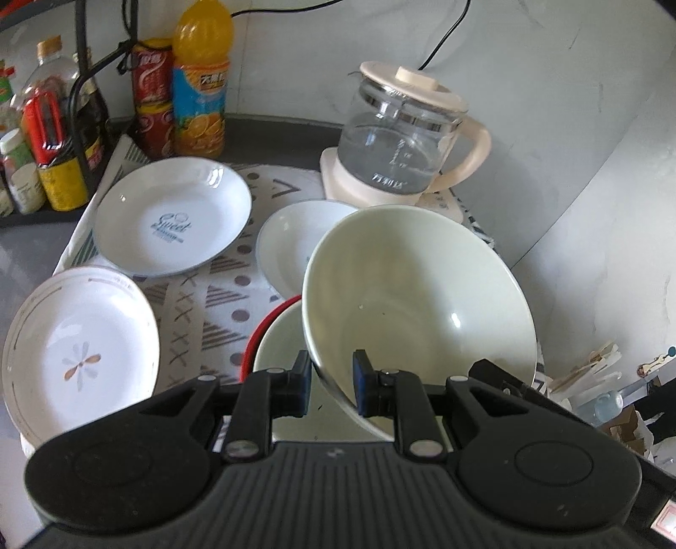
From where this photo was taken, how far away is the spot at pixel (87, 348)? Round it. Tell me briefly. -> 24 cm, roughly.
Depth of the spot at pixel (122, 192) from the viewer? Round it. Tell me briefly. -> Maybe 34 cm.
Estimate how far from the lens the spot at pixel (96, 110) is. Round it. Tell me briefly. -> About 30 cm from the camera.
